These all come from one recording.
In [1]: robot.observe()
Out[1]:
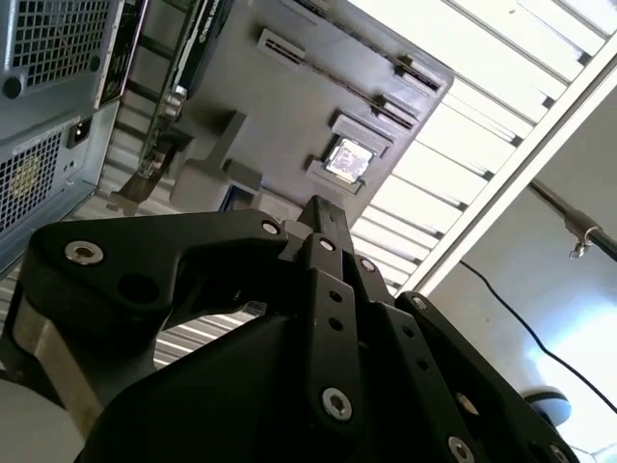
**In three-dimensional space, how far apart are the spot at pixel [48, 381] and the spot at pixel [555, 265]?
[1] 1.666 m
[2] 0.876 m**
[1] 1.666 m

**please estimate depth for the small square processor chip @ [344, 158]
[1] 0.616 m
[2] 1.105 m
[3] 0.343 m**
[3] 0.343 m

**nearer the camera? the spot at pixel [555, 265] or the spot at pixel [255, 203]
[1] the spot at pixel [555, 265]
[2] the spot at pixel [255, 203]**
[2] the spot at pixel [255, 203]

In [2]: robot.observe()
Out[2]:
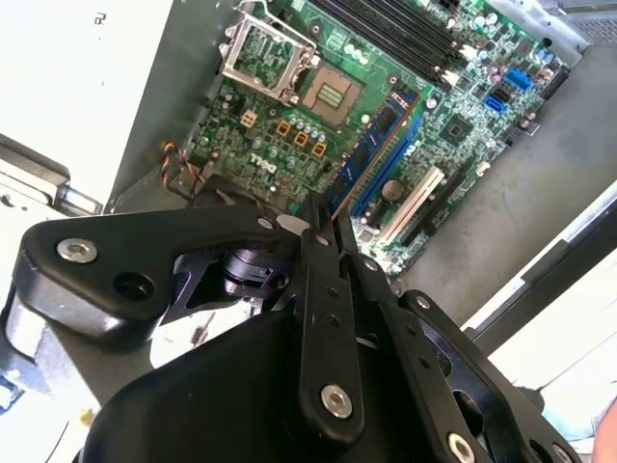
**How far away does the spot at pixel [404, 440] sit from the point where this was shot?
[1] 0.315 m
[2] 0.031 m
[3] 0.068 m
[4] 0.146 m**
[3] 0.068 m

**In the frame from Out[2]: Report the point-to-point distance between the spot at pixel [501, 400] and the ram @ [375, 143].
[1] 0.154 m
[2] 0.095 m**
[2] 0.095 m

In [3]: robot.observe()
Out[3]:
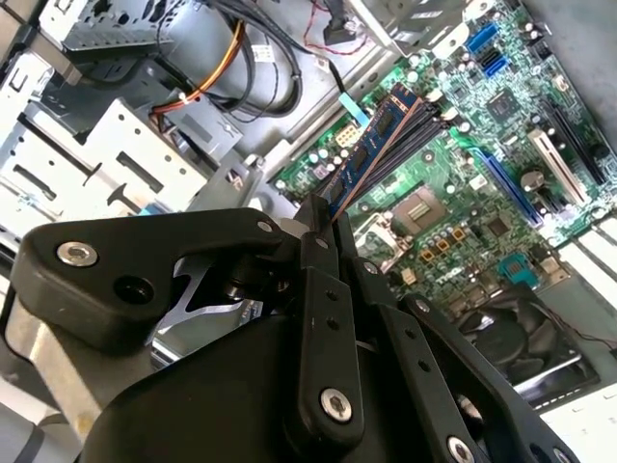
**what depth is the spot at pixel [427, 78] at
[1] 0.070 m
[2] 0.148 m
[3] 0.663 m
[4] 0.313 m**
[4] 0.313 m

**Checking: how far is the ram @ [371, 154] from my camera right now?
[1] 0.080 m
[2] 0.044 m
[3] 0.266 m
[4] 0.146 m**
[4] 0.146 m

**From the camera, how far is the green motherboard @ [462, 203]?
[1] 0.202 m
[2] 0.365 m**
[2] 0.365 m

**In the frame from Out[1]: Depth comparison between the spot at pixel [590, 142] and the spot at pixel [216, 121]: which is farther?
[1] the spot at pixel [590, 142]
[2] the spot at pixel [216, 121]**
[1] the spot at pixel [590, 142]

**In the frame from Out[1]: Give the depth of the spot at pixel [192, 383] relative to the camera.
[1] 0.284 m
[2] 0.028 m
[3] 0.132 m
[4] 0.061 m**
[4] 0.061 m

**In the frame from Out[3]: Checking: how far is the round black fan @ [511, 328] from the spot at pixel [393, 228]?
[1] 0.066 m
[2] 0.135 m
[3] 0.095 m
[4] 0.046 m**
[2] 0.135 m

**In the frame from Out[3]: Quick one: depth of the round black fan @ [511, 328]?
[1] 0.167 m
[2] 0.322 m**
[2] 0.322 m

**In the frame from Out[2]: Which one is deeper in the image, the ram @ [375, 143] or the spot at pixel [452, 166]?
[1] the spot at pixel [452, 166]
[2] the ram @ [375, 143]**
[1] the spot at pixel [452, 166]

